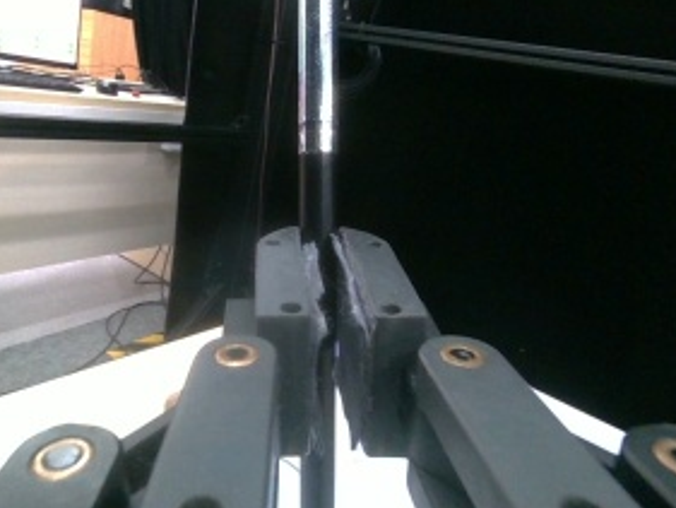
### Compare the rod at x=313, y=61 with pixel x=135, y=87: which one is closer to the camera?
Pretty sure it's the rod at x=313, y=61.

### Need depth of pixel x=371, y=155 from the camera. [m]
1.311 m, roughly.

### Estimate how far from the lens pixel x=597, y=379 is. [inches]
I'd estimate 42.9 in.

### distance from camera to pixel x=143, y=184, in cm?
Looks like 163.4 cm.

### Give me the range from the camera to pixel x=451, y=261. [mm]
Roughly 1227 mm from the viewpoint.

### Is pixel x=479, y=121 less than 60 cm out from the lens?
No.

